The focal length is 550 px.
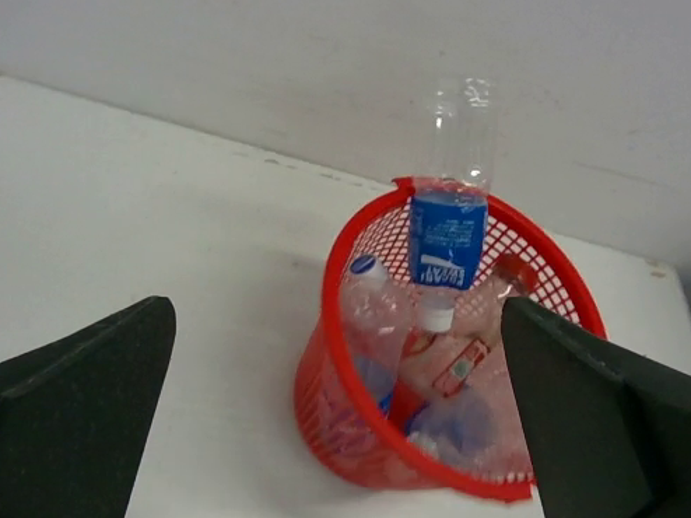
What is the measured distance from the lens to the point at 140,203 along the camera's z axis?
612 millimetres

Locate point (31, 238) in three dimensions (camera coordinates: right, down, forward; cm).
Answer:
(-31.4, -2.0, 54.8)

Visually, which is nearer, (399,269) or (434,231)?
(434,231)

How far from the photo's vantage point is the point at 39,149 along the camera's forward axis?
0.601 metres

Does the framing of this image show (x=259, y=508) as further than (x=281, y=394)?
No

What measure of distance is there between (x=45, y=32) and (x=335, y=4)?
311mm

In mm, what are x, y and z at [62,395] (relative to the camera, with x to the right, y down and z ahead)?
(-50, 24, 97)

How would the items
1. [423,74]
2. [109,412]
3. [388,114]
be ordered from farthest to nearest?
1. [388,114]
2. [423,74]
3. [109,412]

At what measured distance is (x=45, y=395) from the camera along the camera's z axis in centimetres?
9.2

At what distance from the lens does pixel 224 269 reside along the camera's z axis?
1.994ft

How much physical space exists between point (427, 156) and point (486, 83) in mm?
127

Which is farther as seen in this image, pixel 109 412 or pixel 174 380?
pixel 174 380

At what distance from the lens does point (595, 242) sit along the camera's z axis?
0.827m

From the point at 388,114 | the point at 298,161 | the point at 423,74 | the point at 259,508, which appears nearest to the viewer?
the point at 259,508

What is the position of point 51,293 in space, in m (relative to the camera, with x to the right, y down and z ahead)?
(-0.282, 0.033, 0.527)

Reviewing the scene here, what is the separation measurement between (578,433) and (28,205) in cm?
60.0

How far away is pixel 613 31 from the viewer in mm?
535

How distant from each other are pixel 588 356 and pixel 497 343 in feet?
1.238

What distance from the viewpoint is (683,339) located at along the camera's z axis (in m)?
0.821

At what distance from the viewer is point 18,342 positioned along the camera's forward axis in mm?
495

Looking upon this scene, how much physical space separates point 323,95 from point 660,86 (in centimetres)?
37.4

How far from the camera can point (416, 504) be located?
1.799 ft

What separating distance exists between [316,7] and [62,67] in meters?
0.303
